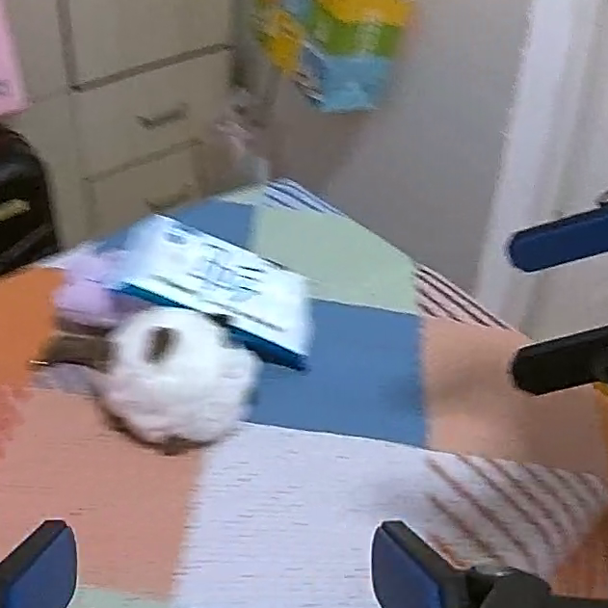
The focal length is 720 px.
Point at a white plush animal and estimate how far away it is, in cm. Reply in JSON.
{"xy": [178, 383], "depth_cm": 36.3}
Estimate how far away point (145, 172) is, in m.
1.375
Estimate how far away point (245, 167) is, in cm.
134.3
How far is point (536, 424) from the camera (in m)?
0.408
